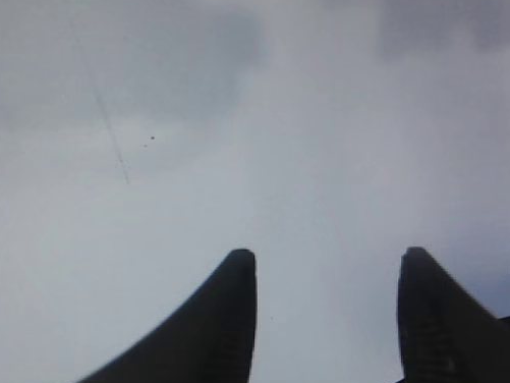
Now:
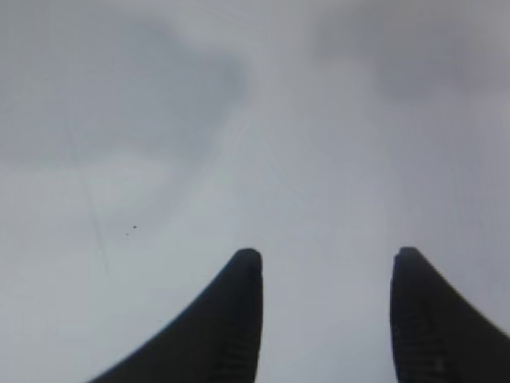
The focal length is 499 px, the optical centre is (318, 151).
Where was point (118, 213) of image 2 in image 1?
[134, 124]
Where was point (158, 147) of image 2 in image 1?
[170, 54]
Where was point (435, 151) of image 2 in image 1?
[464, 55]
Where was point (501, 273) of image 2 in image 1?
out of view
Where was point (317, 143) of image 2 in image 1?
[337, 48]
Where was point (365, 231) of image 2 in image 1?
[389, 142]
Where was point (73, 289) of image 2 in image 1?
[95, 201]
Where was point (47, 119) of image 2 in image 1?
[53, 25]
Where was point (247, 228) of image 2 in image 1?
[267, 140]
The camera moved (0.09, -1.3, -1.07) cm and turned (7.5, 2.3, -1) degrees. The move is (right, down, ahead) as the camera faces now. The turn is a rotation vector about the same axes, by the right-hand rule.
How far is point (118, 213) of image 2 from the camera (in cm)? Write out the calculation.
In image 1: (134, 124)
Lens distortion: small
Corrected for the turn = (134, 124) rotated by (-7.5, -2.3, 1) degrees = (111, 186)
Shift in y = 186 - 213 = -27 px
Pixels from centre = 186 - 151 = 35 px
Depth = (focal length × move down - pixels from centre × move ahead) / shift = (499 × (-1.3) - 35 × (-1.07)) / (-27) = (-648.7 - (-37.45)) / (-27) = -611.25 / (-27) = 22.6 cm
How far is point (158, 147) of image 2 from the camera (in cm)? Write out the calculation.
In image 1: (170, 54)
Lens distortion: small
Corrected for the turn = (170, 54) rotated by (-7.5, -2.3, 1) degrees = (152, 117)
Shift in y = 117 - 147 = -30 px
Pixels from centre = 117 - 151 = -34 px
Depth = (focal length × move down - pixels from centre × move ahead) / shift = (499 × (-1.3) - (-34) × (-1.07)) / (-30) = (-648.7 - 36.38) / (-30) = -685.08 / (-30) = 22.8 cm
